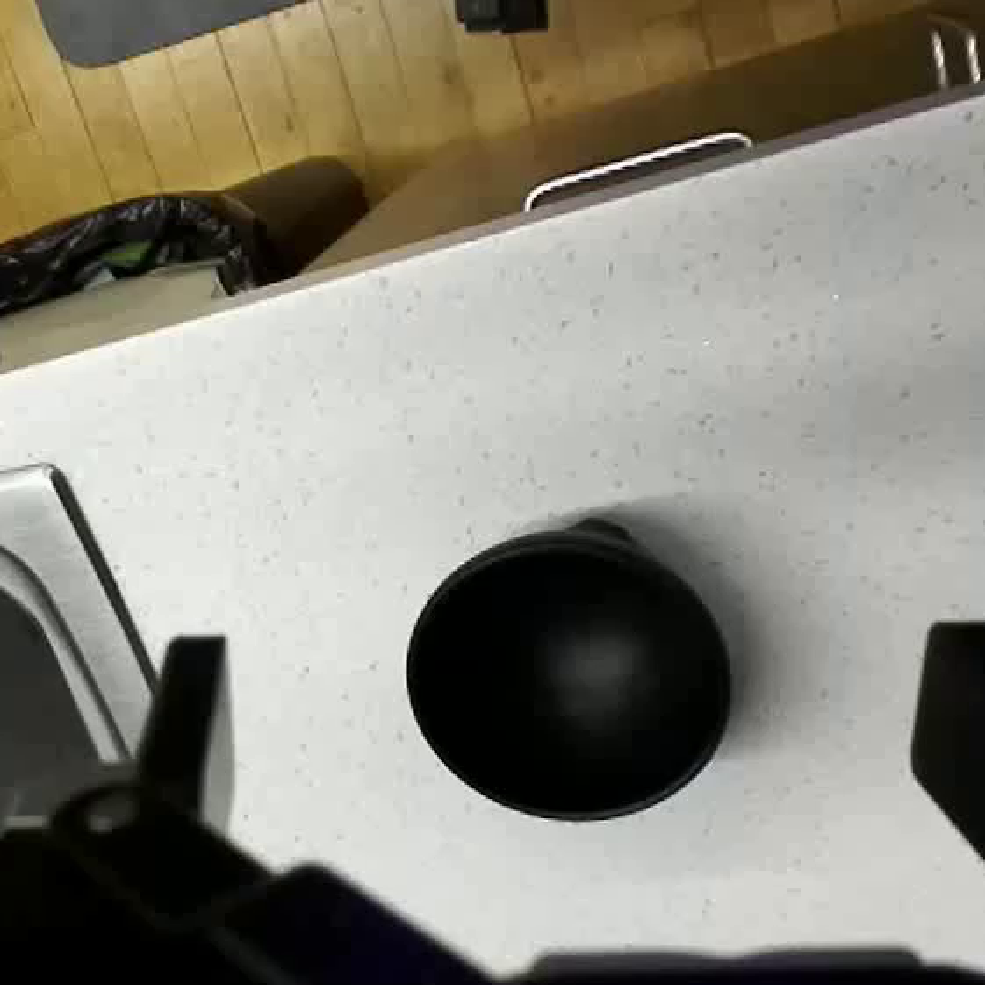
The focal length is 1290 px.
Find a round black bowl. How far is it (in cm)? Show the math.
Pixel: (567, 682)
Opposite edges: (460, 567), (680, 787)
Apparent size = √((680 - 460)² + (787 - 567)²) = 311 px
Physical size ≈ 12.1 cm
Distance from the camera = focal length × physical size / apparent size = 1290 × 12.1 / 311 = 50.2 cm
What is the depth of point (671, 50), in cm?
126.2
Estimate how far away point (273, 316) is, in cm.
53.4
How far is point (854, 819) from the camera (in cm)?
55.1
